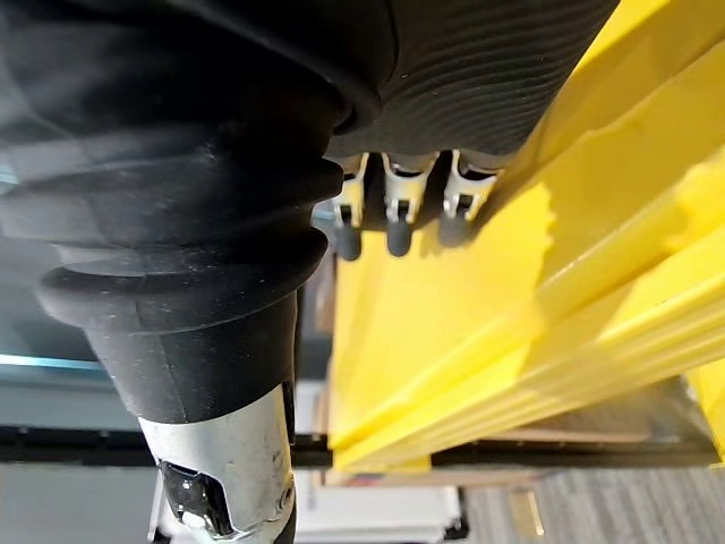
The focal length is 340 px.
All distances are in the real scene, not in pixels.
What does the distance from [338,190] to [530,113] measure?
0.149 ft

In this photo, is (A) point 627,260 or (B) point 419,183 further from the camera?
(B) point 419,183

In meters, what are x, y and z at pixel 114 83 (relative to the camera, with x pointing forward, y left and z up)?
(0.038, 0.027, 0.023)

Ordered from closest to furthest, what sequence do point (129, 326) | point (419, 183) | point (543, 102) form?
point (129, 326), point (543, 102), point (419, 183)

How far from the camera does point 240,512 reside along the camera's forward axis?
2.94 inches

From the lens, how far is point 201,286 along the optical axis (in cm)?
5.0

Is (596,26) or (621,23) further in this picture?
(621,23)

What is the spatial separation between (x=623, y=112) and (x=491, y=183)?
35 mm

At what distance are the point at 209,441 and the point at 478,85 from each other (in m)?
0.084

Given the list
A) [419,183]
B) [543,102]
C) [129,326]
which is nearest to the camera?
[129,326]

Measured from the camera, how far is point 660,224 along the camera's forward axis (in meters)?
0.072

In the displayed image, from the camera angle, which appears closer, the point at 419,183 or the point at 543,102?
the point at 543,102

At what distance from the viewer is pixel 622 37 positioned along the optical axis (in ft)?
0.292

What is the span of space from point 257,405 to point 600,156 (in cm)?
10.2

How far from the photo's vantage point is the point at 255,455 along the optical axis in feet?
0.235

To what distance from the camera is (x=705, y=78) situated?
6.2cm

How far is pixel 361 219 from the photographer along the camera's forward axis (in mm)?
144

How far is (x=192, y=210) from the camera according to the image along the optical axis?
46 mm

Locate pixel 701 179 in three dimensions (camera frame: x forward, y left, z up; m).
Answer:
(0.065, -0.067, 0.020)

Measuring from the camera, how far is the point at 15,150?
42 mm

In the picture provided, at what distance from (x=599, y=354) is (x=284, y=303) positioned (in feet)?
0.278

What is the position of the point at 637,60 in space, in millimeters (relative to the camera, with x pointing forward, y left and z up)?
(76, -63, 51)
